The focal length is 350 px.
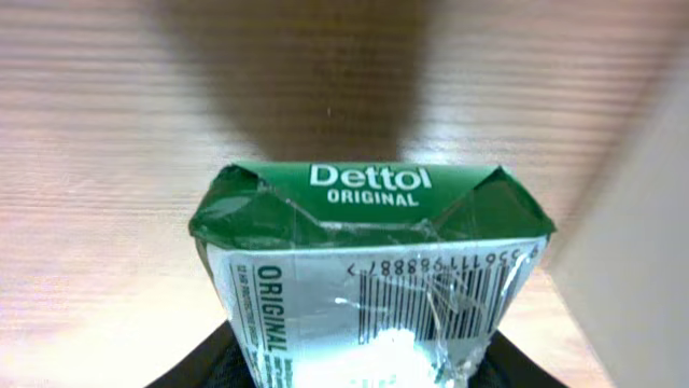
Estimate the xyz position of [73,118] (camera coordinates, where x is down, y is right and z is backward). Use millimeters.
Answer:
(-21, -74, -94)

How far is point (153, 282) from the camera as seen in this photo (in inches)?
5.59

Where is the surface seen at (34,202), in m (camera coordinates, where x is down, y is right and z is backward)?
(0.002, -0.101, -0.111)

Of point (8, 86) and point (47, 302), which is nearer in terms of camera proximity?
point (8, 86)

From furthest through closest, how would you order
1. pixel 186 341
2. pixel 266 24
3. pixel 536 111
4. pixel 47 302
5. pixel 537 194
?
1. pixel 186 341
2. pixel 47 302
3. pixel 537 194
4. pixel 536 111
5. pixel 266 24

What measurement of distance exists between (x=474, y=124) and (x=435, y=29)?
31 mm

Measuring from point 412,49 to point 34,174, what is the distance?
116 mm

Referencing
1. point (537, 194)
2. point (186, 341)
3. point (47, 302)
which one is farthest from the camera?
point (186, 341)

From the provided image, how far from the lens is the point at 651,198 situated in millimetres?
115

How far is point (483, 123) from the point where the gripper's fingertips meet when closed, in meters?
0.069

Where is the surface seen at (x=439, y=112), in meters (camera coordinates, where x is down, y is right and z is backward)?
(-0.024, 0.027, -0.100)

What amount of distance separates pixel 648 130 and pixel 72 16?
162mm

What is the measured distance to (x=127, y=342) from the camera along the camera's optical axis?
17.1 centimetres

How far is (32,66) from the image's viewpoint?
0.085m

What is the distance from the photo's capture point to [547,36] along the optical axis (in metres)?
0.088

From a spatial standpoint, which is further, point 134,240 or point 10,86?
point 134,240

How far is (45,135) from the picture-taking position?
0.317ft

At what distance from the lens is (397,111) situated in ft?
0.325

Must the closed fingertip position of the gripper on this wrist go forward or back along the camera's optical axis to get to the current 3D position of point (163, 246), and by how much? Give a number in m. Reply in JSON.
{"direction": "forward", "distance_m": 0.033}

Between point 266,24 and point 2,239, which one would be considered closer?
point 266,24

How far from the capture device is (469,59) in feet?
0.298

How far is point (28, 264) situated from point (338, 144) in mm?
127

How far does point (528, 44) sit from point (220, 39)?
0.077 meters

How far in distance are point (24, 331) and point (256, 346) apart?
0.562 feet

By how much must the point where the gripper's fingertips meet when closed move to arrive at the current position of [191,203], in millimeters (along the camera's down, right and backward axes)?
(-31, -51, -21)

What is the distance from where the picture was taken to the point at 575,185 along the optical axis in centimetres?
12.3

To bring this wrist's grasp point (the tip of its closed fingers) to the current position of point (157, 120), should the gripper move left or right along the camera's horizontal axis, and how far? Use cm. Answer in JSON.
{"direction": "left", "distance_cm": 5.1}
